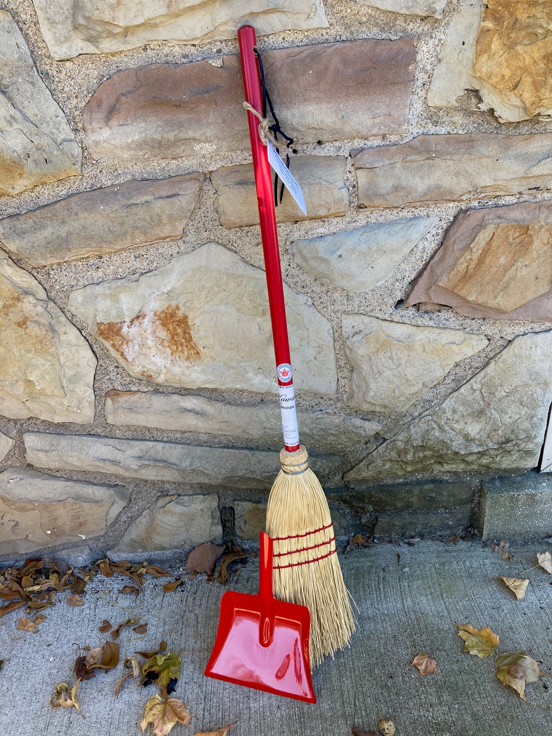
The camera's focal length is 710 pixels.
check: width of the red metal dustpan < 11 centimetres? No.
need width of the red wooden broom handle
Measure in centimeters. 1.9
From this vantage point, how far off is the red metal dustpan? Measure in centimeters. 99.3
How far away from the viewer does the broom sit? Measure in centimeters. 99.8
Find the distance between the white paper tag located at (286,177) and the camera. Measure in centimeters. 88.5
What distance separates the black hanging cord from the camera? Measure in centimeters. 92.4
